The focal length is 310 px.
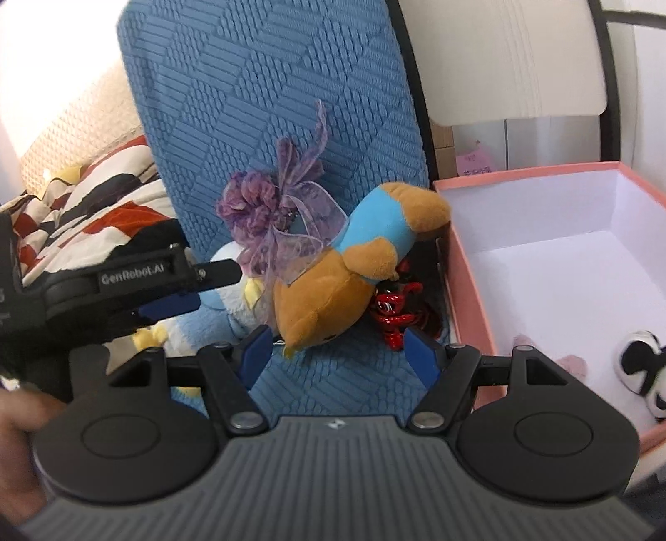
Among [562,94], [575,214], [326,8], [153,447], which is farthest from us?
[575,214]

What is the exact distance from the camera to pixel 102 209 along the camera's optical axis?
62.8 centimetres

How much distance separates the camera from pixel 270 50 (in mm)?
265

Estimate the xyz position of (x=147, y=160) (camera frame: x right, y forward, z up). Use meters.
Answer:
(-0.504, 0.666, 0.289)

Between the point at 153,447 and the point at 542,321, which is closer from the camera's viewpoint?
the point at 153,447

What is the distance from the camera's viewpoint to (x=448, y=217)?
0.27 meters

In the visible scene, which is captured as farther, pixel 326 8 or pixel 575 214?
pixel 575 214

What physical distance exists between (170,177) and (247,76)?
0.586 feet

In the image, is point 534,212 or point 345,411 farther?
point 534,212

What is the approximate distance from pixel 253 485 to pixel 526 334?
0.998ft

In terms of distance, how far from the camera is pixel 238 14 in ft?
0.79

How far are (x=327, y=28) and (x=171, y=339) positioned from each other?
0.37m

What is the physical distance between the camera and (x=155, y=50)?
269 millimetres

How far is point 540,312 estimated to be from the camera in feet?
0.92

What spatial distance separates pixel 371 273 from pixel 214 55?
0.30 m

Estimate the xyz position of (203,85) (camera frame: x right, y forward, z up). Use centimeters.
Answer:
(-16.1, 29.5, 21.9)

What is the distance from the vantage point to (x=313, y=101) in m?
0.29

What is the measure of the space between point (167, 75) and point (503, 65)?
41.5cm

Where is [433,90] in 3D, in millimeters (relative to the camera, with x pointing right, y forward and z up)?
(110, 306, 209)

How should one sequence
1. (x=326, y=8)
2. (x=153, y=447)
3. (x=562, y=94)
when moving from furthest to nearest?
(x=562, y=94) > (x=326, y=8) > (x=153, y=447)

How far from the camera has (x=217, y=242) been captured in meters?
0.43

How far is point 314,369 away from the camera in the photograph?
12.12 inches

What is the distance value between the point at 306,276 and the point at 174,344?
0.17m
